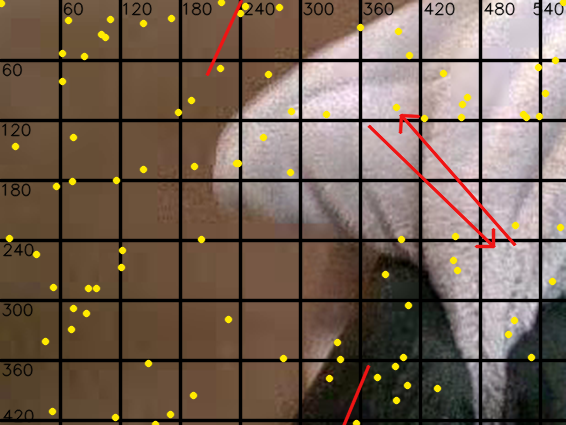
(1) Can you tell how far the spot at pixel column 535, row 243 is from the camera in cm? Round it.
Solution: 7
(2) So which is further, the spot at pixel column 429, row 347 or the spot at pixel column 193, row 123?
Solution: spot at pixel column 193, row 123
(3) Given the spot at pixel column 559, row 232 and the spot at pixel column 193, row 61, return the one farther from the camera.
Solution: spot at pixel column 193, row 61
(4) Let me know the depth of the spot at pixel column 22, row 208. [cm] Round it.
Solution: 29
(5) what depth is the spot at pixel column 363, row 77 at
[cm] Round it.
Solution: 10
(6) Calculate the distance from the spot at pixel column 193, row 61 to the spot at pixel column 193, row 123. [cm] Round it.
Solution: 3
